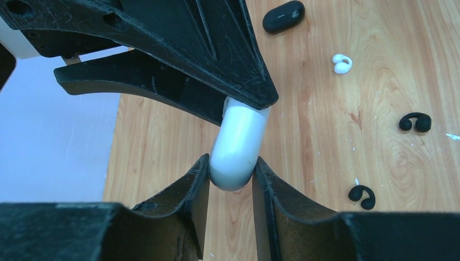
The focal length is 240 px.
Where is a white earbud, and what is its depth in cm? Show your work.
Position in the image: (342, 61)
Opposite edges: (342, 54), (342, 73)
Size in the image = 73 - 54 = 19 px
Actual size ≈ 2.5 cm
Depth = focal length * actual size / size in the image = 240 * 2.5 / 19 = 31.6 cm
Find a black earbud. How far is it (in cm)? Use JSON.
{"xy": [423, 119], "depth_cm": 23.9}
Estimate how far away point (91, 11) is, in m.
0.090
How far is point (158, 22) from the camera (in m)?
0.103
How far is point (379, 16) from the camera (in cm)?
30.0
